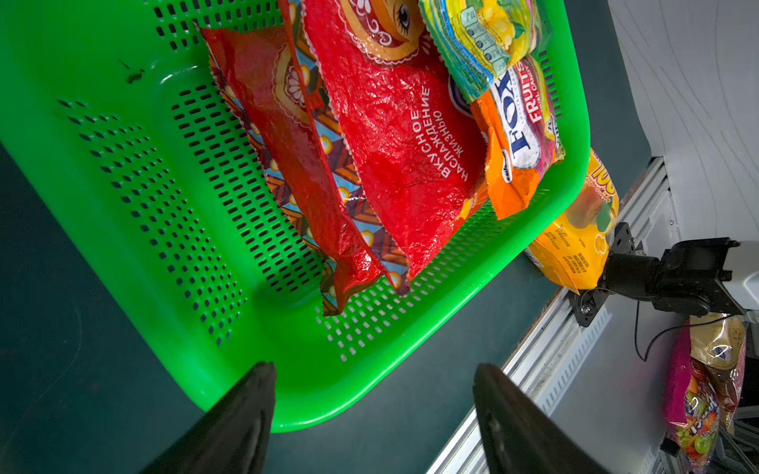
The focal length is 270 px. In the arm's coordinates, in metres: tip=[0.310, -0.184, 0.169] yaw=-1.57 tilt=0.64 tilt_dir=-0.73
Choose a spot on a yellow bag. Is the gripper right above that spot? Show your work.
Yellow bag: at (567, 251)
Going straight down, the gripper lands at: (297, 291)
Offset right in the picture ≈ 0.294 m
Offset up in the picture ≈ 0.026 m
Picture right, in the arm's axes = (cos(yaw), sin(yaw)) = (cos(-1.57), sin(-1.57)) = (0.001, -1.000)
Picture up, in the arm's axes = (-sin(yaw), cos(yaw)) = (1.000, 0.001)
Move = offset right × picture right + offset up × picture up = 0.294 × (0.001, -1.000) + 0.026 × (1.000, 0.001) = (0.026, -0.294) m
Goal = tip + move = (0.310, -0.184) + (0.026, -0.294) = (0.336, -0.478) m
Distance to move = √(0.026² + (-0.294)²) = 0.295 m
Lined up (within 0.02 m)? 0.295 ≥ 0.02, so no
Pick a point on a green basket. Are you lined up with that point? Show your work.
Green basket: at (140, 168)
Going straight down, the gripper lands at: (297, 291)
Offset right in the picture ≈ -0.094 m
Offset up in the picture ≈ 0.083 m
Picture right, in the arm's axes = (cos(yaw), sin(yaw)) = (cos(-1.57), sin(-1.57)) = (0.001, -1.000)
Picture up, in the arm's axes = (-sin(yaw), cos(yaw)) = (1.000, 0.001)
Move = offset right × picture right + offset up × picture up = -0.094 × (0.001, -1.000) + 0.083 × (1.000, 0.001) = (0.083, 0.094) m
Goal = tip + move = (0.310, -0.184) + (0.083, 0.094) = (0.393, -0.090) m
Distance to move = √(0.083² + 0.094²) = 0.125 m
Lined up (within 0.02 m)? 0.125 ≥ 0.02, so no
